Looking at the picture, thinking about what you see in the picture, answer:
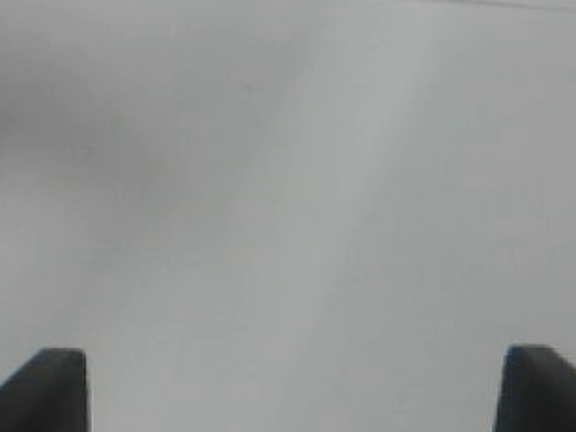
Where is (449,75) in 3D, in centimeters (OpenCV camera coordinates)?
(10.4, -9.0, 59.7)

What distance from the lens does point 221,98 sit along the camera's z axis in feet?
2.003

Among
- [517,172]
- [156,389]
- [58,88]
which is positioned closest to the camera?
[156,389]

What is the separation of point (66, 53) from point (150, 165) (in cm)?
14.5

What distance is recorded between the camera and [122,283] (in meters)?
0.513

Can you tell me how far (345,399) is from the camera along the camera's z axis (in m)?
0.447

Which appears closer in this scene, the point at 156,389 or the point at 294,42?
the point at 156,389

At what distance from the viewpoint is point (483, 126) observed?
22.10 inches

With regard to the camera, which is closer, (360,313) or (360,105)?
(360,313)

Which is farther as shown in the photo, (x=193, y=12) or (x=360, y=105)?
(x=193, y=12)

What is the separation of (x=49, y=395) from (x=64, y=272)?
1.416ft

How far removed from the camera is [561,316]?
0.463m

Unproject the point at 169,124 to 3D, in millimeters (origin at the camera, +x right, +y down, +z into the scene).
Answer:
(-76, -59, 598)

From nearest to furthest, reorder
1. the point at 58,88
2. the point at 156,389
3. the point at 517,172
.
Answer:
1. the point at 156,389
2. the point at 517,172
3. the point at 58,88

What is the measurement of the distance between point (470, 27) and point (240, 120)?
172mm

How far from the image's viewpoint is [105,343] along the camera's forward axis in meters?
0.488

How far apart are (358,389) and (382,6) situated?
0.313m

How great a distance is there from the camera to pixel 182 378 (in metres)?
0.467

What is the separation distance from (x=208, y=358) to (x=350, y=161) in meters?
0.153

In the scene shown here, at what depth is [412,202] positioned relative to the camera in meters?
0.527

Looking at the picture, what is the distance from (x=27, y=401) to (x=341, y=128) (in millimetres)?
483

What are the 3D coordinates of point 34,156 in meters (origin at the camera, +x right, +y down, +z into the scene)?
(-0.161, -0.038, 0.594)

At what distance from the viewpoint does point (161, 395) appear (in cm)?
46.1
